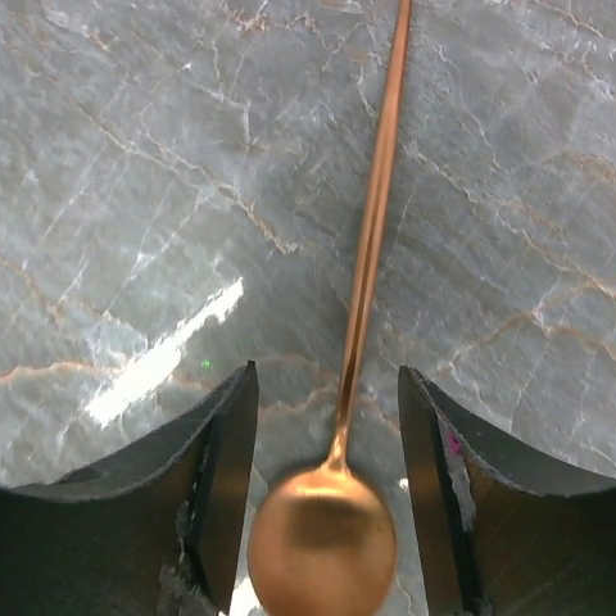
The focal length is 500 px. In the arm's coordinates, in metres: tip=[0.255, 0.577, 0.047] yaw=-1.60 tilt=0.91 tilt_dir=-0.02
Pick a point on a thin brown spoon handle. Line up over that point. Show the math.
Thin brown spoon handle: at (392, 102)
Spot straight below the gripper: (328, 371)
Offset right in the image ≈ 0.023 m
Offset up in the image ≈ 0.093 m
Image right, in the arm's axes = (cos(yaw), sin(yaw)) = (cos(-1.60), sin(-1.60)) = (-0.029, -1.000)
Image up, in the arm's axes = (-sin(yaw), cos(yaw)) = (1.000, -0.029)
Move = offset right × image right + offset up × image up = 0.023 × (-0.029, -1.000) + 0.093 × (1.000, -0.029) = (0.092, -0.026) m
Target = tip + move = (0.255, 0.577) + (0.092, -0.026) = (0.347, 0.551) m
Distance to move = √(0.092² + (-0.026)²) = 0.096 m
Lined up before moving (within 0.02 m)? 0.096 ≥ 0.02, so no
